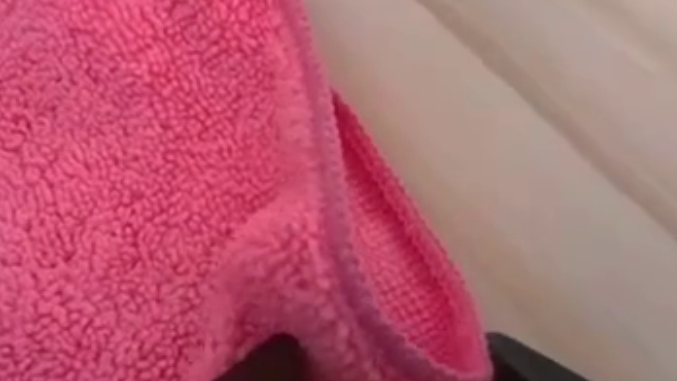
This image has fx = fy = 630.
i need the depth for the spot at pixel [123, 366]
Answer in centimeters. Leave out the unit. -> 11.7
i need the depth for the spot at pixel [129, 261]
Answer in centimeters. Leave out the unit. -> 12.4
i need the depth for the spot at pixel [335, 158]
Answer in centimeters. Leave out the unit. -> 11.5
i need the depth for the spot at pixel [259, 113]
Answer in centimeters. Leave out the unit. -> 12.7
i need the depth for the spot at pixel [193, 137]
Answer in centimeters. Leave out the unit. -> 13.1
